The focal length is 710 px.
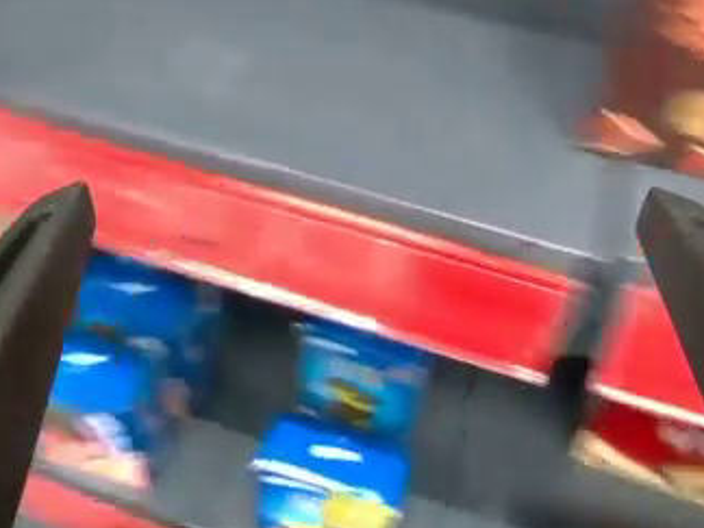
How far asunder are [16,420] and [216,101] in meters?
0.217

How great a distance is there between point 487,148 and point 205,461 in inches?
17.22

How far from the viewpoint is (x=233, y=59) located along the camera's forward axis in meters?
0.308

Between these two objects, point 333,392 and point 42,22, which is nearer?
point 42,22

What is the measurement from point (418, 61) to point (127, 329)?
0.351 m

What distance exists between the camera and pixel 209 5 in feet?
1.100

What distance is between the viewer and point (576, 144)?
0.927 ft

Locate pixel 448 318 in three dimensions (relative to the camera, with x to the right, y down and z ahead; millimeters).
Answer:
(34, 19, 260)

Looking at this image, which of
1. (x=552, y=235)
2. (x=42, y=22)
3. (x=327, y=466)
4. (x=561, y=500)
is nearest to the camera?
(x=552, y=235)

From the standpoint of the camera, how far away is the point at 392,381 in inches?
22.66

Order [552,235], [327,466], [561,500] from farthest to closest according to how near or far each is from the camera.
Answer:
[561,500]
[327,466]
[552,235]

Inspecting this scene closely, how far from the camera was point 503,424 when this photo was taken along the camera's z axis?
672mm

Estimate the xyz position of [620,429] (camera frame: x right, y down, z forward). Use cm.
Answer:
(22.5, 13.9, 61.9)

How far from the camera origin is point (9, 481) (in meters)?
0.088

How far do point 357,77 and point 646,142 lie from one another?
0.120 metres

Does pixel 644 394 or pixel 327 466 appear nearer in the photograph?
pixel 644 394

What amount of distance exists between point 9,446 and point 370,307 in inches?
7.32

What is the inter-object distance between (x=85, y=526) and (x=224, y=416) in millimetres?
150

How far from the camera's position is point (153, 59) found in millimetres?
304

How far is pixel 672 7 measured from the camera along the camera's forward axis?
23.4 cm

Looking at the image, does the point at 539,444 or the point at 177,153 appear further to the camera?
the point at 539,444

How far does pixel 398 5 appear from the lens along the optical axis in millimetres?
349

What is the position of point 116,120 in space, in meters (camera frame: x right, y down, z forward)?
(-0.093, -0.057, 0.274)
